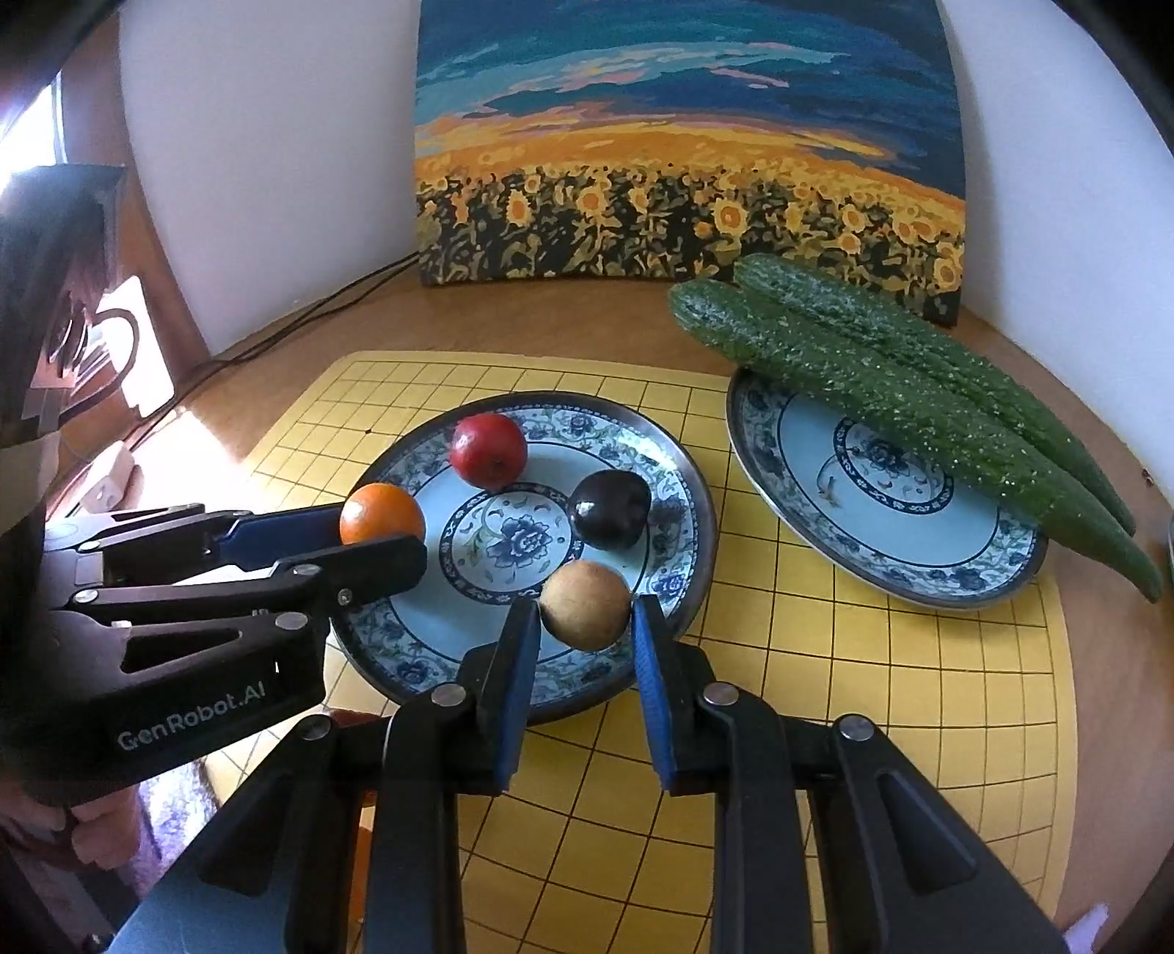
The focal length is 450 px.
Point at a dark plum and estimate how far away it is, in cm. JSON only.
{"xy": [612, 507], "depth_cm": 14.8}
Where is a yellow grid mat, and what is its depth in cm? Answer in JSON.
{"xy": [844, 697], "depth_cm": 11.9}
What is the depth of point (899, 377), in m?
0.148
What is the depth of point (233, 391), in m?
0.307
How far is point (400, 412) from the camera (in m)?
0.237
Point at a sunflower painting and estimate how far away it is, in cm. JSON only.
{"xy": [682, 147], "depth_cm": 27.0}
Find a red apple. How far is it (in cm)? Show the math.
Position in the image: (489, 450)
Endpoints: (451, 440), (527, 461)
Size in pixels = √((527 − 451)² + (461 − 440)²) = 79 px
Physical size ≈ 3.1 cm
Distance = focal length × physical size / size in pixels = 450 × 3.1 / 79 = 17.7 cm
